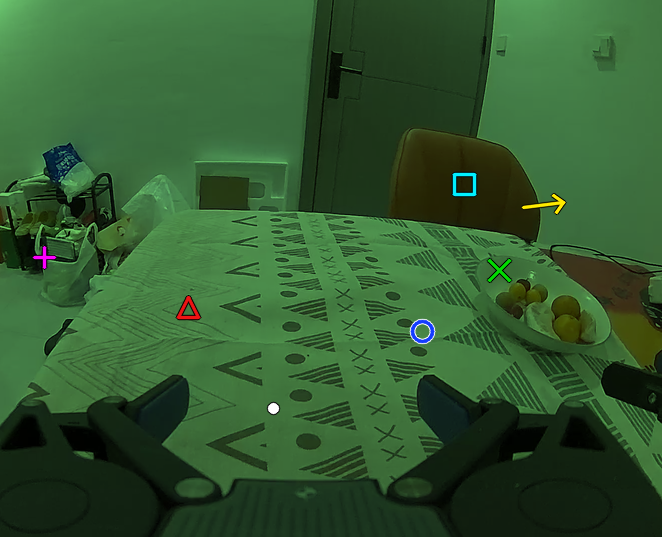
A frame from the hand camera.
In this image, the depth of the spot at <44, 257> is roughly 138cm.
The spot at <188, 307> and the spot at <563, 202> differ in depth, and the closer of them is the spot at <188, 307>.
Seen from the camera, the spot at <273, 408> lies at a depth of 28cm.
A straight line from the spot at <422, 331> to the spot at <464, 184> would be 69cm long.
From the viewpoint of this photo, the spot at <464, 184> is 96cm away.
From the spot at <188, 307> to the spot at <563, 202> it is 134cm.
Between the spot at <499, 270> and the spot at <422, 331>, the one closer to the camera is the spot at <422, 331>.
